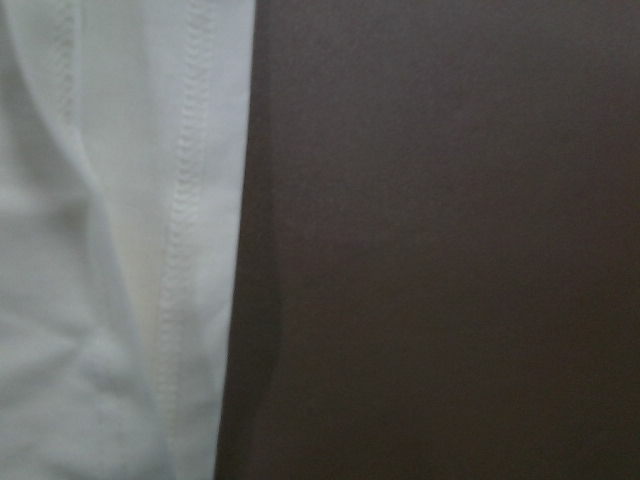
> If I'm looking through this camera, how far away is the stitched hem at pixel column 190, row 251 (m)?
Depth: 0.132 metres.
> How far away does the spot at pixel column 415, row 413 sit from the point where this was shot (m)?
Maybe 0.157 metres.
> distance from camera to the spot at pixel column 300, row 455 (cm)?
I'd say 14.7 centimetres.
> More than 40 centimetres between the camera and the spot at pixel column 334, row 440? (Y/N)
N
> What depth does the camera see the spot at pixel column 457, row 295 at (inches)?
The spot at pixel column 457, row 295 sits about 6.3 inches away.
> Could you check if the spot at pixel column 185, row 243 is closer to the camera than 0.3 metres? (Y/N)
Y
